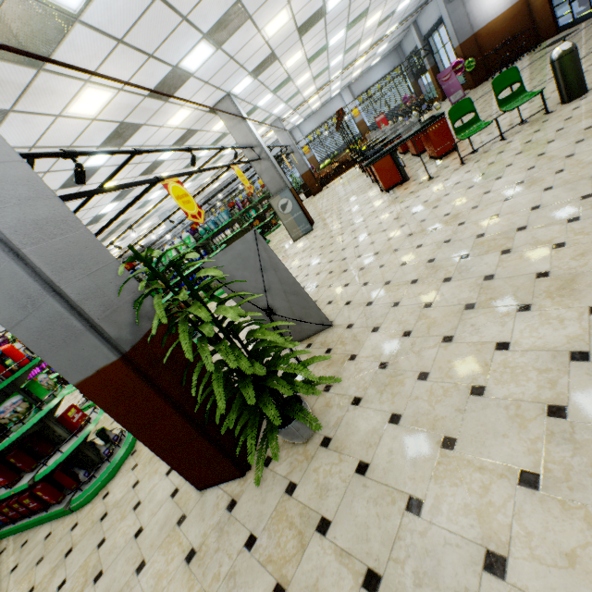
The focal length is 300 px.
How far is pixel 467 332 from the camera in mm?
2566

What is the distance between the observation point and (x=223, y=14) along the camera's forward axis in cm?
571

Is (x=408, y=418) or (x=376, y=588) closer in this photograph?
(x=376, y=588)

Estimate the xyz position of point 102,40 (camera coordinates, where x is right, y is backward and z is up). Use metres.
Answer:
(-2.88, -4.41, 3.81)

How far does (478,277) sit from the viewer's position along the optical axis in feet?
10.1

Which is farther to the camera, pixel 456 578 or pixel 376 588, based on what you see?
pixel 376 588

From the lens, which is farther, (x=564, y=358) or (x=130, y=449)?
(x=130, y=449)

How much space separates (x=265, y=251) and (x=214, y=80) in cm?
723

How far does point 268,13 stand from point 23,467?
9729 mm

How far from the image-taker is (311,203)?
1705 centimetres

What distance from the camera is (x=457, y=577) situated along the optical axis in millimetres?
1399

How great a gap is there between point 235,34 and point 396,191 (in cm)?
522

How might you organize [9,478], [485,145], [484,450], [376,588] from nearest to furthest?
[376,588]
[484,450]
[9,478]
[485,145]

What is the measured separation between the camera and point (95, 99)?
5.50m

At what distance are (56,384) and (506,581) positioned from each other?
18.2ft

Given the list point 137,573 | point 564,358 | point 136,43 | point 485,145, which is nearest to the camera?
point 564,358

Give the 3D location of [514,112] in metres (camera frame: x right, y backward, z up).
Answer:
(5.44, -7.36, 4.56)

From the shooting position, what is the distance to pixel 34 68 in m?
4.10

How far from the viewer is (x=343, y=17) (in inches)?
393

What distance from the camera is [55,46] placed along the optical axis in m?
4.01

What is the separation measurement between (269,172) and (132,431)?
9.52m

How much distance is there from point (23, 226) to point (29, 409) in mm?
3240

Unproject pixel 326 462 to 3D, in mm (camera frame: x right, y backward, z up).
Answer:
(245, -2344, -1315)
